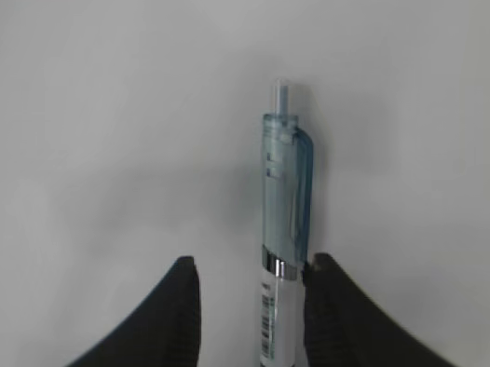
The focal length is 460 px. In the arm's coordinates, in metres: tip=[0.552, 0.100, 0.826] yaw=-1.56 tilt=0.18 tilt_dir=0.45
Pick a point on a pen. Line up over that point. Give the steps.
Pen: at (282, 209)
Spot straight below the gripper: (255, 222)
Gap right in the image ≈ 0.008 m
Gap up in the image ≈ 0.008 m
Image right, in the arm's axes = (cos(yaw), sin(yaw)) = (cos(-1.56), sin(-1.56)) = (0.011, -1.000)
Image up, in the arm's axes = (-sin(yaw), cos(yaw)) = (1.000, 0.011)
Move = gap right * image right + gap up * image up = 0.008 * (0.011, -1.000) + 0.008 * (1.000, 0.011) = (0.008, -0.008) m
Goal = tip + move = (0.552, 0.100) + (0.008, -0.008) = (0.560, 0.092) m
Distance to move = sqrt(0.008^2 + (-0.008)^2) = 0.011 m
Lined up already (within 0.02 m)? 0.011 < 0.02, so yes
